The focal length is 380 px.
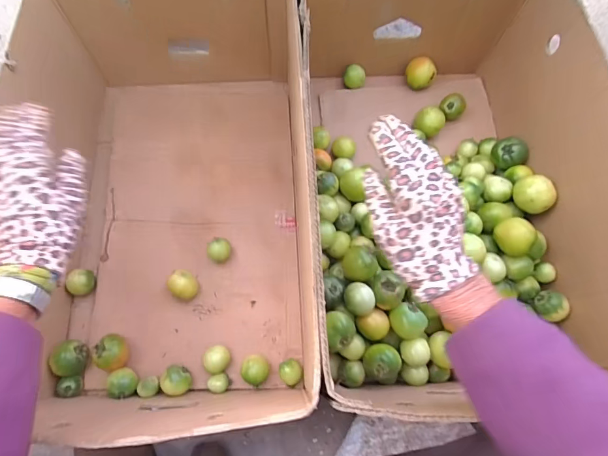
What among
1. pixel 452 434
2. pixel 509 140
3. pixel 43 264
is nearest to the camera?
pixel 43 264

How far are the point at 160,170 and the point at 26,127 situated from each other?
0.283 meters

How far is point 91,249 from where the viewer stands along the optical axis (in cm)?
55.8

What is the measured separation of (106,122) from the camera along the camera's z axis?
24.40 inches

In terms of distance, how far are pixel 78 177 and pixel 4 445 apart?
0.217m

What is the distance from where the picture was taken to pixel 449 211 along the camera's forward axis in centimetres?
31.5

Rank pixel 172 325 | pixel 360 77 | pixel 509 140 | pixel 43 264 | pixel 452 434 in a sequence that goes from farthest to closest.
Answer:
1. pixel 360 77
2. pixel 509 140
3. pixel 172 325
4. pixel 452 434
5. pixel 43 264

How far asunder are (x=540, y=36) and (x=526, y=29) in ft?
0.086

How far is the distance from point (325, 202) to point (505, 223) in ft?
0.770

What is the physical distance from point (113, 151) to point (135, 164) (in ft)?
0.142

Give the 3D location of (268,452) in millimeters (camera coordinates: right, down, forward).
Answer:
(-48, 295, 497)

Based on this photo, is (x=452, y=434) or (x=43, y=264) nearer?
(x=43, y=264)

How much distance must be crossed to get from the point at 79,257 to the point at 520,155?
0.670 meters

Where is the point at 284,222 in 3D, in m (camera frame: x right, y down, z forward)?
(-0.032, -0.009, 0.588)

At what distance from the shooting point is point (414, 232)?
0.311 metres

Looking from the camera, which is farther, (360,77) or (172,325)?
(360,77)

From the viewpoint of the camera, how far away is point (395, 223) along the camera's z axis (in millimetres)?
319

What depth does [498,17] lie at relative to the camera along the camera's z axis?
58.4cm

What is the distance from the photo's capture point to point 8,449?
0.237 meters

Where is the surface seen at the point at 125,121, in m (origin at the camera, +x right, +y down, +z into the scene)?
(-0.301, -0.180, 0.624)

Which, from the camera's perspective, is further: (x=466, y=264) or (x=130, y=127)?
(x=130, y=127)

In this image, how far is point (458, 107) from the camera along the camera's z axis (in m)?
0.631

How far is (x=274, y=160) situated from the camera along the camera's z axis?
61.7 cm
